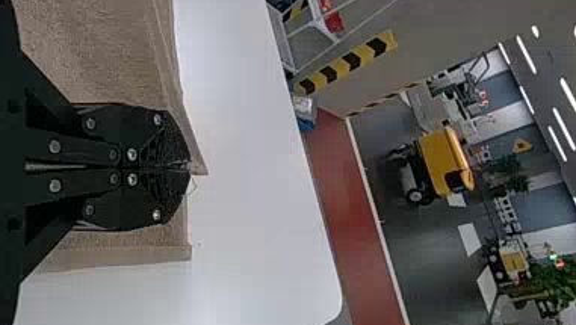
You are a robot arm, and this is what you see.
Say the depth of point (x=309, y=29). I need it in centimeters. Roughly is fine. Roughly 245 centimeters from the viewpoint.
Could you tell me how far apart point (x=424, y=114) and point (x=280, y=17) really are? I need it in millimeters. ~4772 millimeters
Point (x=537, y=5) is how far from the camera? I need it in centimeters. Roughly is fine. That's 200 centimeters.
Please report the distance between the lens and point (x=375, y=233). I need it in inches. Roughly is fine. It's roughly 111 inches from the lens.
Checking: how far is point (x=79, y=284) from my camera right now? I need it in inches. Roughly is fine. Looks like 10 inches.
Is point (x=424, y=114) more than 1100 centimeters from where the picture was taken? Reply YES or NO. NO.
